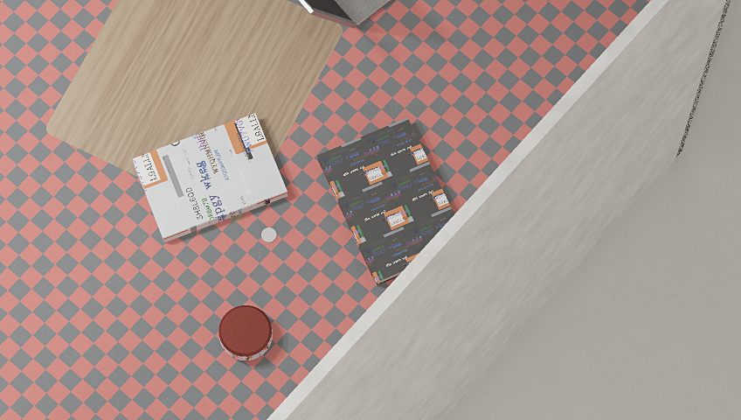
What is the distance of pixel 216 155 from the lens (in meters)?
4.268

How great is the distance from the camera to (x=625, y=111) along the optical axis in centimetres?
430.6

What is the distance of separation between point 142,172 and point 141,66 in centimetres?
19.9

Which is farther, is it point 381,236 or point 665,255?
point 665,255

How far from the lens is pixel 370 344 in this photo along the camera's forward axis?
12.769ft

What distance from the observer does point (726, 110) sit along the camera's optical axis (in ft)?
16.869

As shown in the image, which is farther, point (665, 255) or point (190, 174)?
point (665, 255)

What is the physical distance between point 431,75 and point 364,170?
207 mm

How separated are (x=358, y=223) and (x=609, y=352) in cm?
92.4

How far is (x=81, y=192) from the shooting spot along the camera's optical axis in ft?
14.021

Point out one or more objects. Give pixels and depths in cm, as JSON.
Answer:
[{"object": "can", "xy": [245, 332], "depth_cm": 416.0}]

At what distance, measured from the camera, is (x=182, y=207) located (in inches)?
166.89

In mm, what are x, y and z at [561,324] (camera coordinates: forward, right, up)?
(5003, 367, -219)

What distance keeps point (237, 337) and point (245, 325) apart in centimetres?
2.4

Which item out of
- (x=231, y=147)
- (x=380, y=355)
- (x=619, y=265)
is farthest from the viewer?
(x=619, y=265)

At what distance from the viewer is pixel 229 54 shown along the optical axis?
435.0 centimetres

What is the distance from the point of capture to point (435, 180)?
425.7 cm

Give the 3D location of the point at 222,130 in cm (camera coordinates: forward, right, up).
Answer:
(428.1, -24.3, 13.0)
